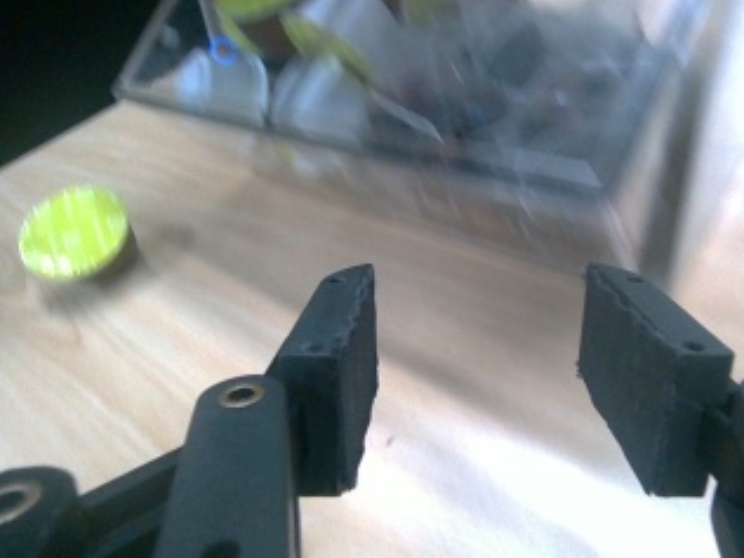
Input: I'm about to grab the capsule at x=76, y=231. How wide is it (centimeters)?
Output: Maybe 5.4 cm.
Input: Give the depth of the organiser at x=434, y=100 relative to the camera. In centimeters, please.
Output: The organiser at x=434, y=100 sits about 17.4 cm away.
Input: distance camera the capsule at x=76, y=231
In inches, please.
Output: Looks like 10.1 in.
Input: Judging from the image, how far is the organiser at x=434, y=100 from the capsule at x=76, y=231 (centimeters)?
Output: Straight line: 20.4 cm.
